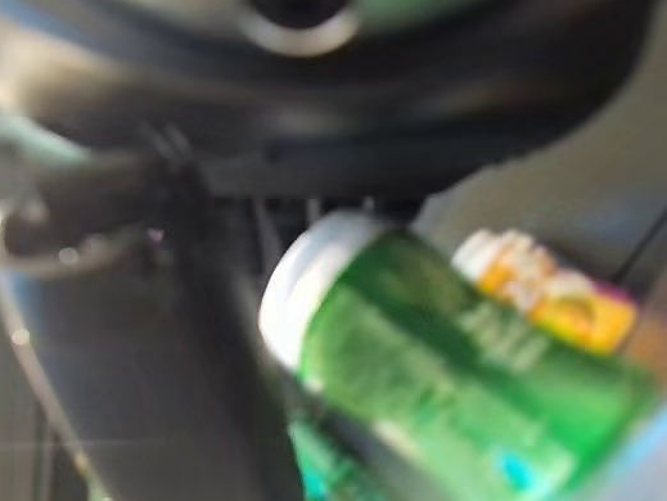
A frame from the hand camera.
[INFO] camera depth of pixel (190, 395): 5.2 centimetres
[INFO] pixel (426, 167)/pixel (366, 212) closer to camera: Pixel (426, 167)
[INFO] camera range to pixel (264, 463): 6.0 centimetres
[INFO] pixel (221, 192) camera depth: 6.2 centimetres
[INFO] spatial distance pixel (366, 212) to pixel (221, 192): 4.6 centimetres
[INFO] pixel (256, 82) range from camera: 4.7 centimetres
[INFO] pixel (194, 483) depth (from camera): 5.8 centimetres
